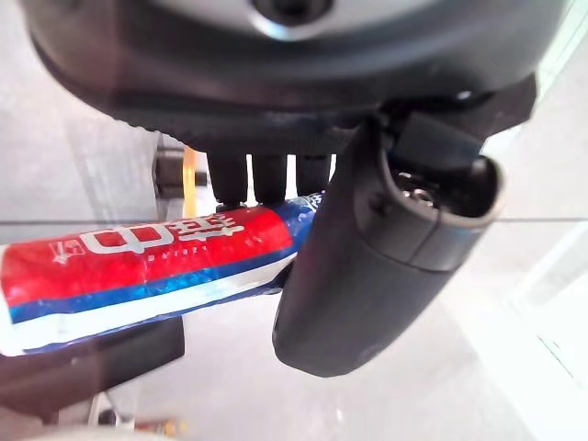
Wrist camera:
Question: I want to know how far the spot at (38, 250) is from the camera.
Answer: 8cm.

Question: farther from camera: the spot at (288, 258) than the spot at (305, 296)?
Answer: Yes.

Question: How far does the spot at (226, 294) lie from the point of view of this shot?
Answer: 10cm.

Question: What's the 3D distance the spot at (17, 114) to the spot at (239, 282)?
Answer: 46cm.

Question: quick q: the spot at (17, 114) under 26cm from the cam?
Answer: No.

Question: Is it the spot at (239, 282) or the spot at (192, 116) that's farther from the camera?
Answer: The spot at (239, 282).

Question: Please compute the straight-line distance between the spot at (192, 116) and the spot at (226, 294).
Answer: 6cm.

Question: How far are the spot at (38, 250) and the spot at (288, 258) from each other?
Answer: 8cm.

